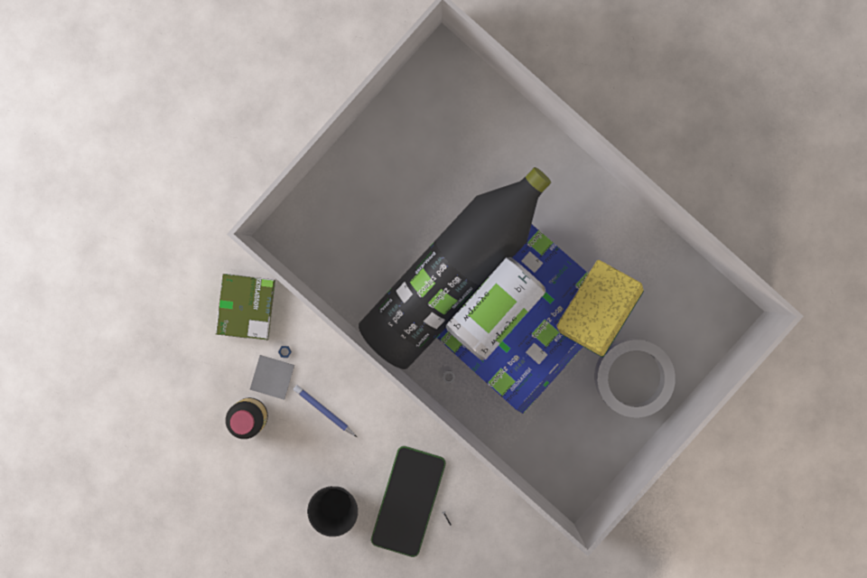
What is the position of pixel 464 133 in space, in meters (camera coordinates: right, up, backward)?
(0.042, 0.211, -2.412)

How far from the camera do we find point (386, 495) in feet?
7.93

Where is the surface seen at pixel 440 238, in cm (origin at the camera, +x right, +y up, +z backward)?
(0.9, 6.4, -227.4)

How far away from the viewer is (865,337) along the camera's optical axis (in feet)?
7.94

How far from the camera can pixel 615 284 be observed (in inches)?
89.95

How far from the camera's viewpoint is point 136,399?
242.2cm

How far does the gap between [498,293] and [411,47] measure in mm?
353

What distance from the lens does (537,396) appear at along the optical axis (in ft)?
7.78

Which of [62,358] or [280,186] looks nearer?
[280,186]

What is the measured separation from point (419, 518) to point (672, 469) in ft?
1.15

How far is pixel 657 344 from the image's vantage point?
7.932 ft

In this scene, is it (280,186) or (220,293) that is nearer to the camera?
(280,186)

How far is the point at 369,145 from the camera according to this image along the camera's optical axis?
241.3 centimetres

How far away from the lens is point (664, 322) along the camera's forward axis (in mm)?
2417

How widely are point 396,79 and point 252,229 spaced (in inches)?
11.20

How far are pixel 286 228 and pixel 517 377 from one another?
378 millimetres
